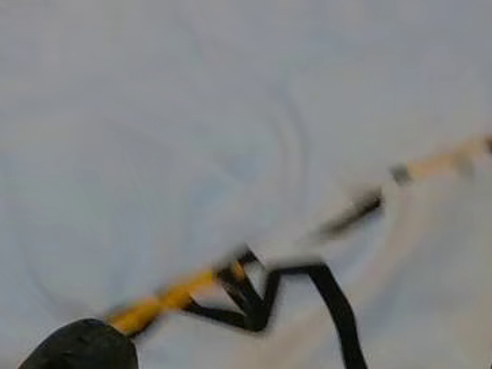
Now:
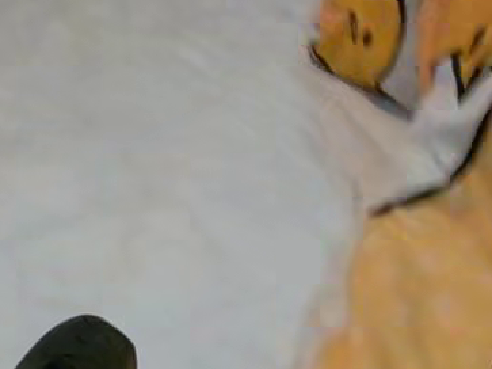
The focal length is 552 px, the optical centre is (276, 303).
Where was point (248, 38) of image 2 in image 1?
out of view
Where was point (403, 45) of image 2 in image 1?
out of view
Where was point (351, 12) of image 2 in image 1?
out of view
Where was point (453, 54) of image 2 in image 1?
out of view
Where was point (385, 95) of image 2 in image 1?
out of view
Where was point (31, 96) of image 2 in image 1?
out of view
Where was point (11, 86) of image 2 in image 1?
out of view
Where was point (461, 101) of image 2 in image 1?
out of view
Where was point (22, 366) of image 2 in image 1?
on the gripper
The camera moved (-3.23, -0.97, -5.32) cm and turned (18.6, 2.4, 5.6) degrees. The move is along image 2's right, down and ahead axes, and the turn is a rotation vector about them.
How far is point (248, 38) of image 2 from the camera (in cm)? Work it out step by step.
Match in image 1: out of view, so can't triangulate
Estimated depth ≈ 52.9 cm
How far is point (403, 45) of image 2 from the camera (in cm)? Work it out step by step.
Match in image 1: out of view, so can't triangulate
Estimated depth ≈ 40.4 cm
